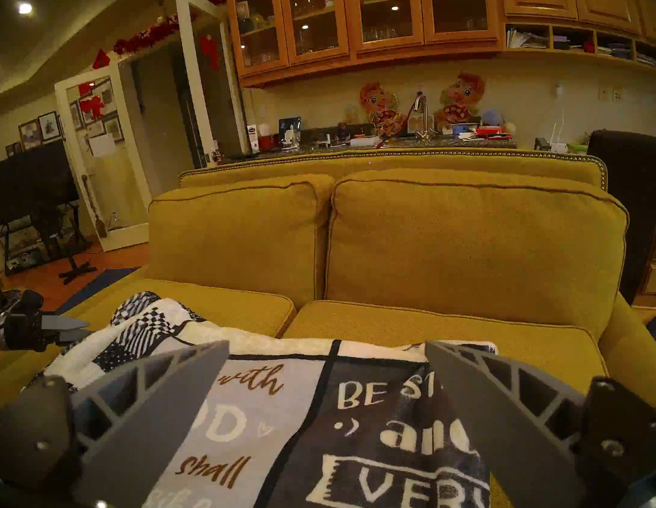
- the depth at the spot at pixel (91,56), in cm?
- 279.4 centimetres
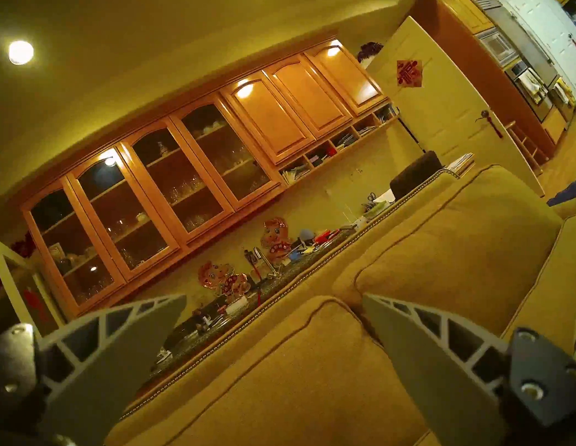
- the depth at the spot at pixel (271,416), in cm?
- 41.3 centimetres
